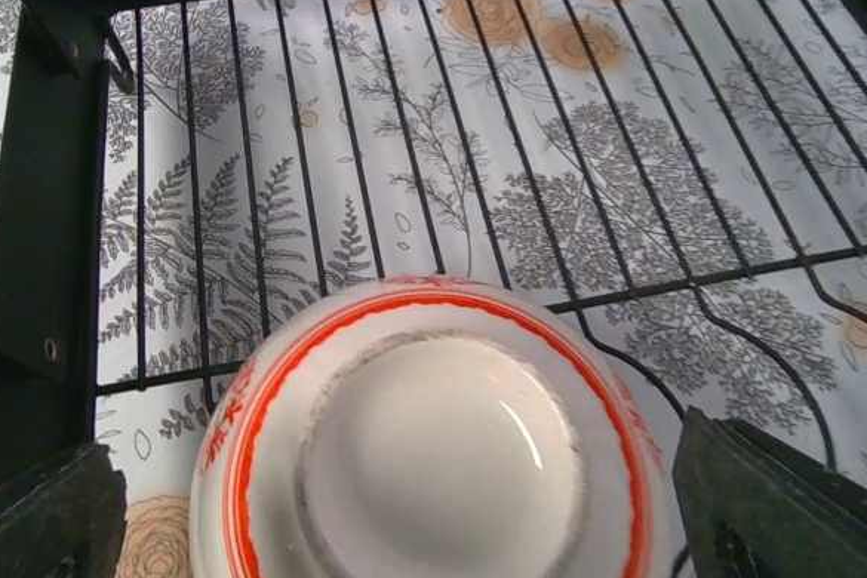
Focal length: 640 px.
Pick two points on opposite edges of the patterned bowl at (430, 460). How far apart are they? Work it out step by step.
True size ≈ 9.3 cm
Edge pixels: (205, 438), (649, 438)
Size in pixels = 649 - 205 = 444 px
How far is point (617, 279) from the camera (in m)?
0.212
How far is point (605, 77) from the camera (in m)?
0.250
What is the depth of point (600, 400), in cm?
12.8
